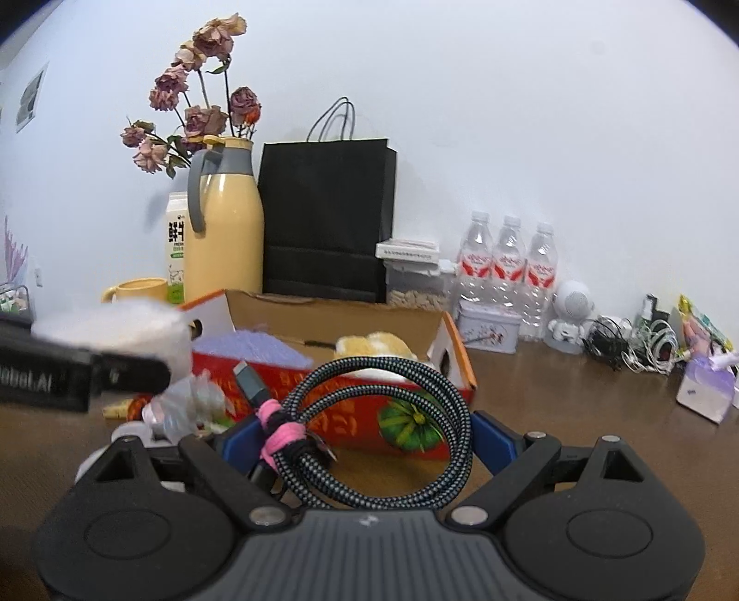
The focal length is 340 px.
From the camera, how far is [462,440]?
127 mm

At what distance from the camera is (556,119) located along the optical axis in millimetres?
508

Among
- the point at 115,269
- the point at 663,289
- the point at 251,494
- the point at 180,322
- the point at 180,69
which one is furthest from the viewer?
the point at 115,269

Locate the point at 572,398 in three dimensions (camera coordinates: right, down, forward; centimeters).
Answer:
(26.3, 8.5, 38.7)

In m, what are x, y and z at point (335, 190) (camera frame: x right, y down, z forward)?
(-0.059, -0.244, 0.550)

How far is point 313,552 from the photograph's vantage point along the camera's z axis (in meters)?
0.046

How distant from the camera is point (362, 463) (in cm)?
25.6

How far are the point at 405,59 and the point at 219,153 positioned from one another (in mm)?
427

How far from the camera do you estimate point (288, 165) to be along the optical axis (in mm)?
561

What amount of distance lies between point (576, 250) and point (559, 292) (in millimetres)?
106

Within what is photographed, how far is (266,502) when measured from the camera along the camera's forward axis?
0.059 metres

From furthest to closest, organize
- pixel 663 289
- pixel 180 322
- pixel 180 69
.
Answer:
pixel 663 289, pixel 180 69, pixel 180 322

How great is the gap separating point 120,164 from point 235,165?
2.217 feet

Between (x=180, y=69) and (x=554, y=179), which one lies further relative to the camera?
(x=554, y=179)

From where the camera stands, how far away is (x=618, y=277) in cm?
56.9

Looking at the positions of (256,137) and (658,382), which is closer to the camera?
(658,382)

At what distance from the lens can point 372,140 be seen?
501 millimetres

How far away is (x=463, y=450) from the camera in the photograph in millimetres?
124

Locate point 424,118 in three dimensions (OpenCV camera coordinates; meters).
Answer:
(0.107, -0.421, 0.573)

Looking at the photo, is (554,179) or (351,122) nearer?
(554,179)

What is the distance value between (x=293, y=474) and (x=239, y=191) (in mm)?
482

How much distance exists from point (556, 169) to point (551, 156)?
0.028m

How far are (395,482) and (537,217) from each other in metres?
0.568
